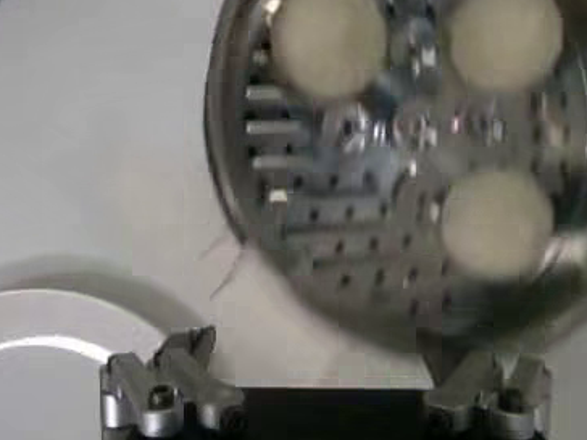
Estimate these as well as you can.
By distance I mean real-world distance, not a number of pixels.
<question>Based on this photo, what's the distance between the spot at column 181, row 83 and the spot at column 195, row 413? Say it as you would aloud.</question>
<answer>Thirty-nine centimetres.</answer>
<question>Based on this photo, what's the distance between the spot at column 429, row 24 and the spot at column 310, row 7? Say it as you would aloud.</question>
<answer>Ten centimetres.</answer>
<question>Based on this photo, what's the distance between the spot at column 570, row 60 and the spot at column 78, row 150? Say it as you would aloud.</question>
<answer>Forty-one centimetres.</answer>
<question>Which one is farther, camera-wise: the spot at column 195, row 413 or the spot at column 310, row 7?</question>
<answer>The spot at column 310, row 7.</answer>
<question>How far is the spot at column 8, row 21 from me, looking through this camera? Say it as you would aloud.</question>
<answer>Forty-six centimetres.</answer>
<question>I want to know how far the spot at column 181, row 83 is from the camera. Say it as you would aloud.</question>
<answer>Forty-eight centimetres.</answer>
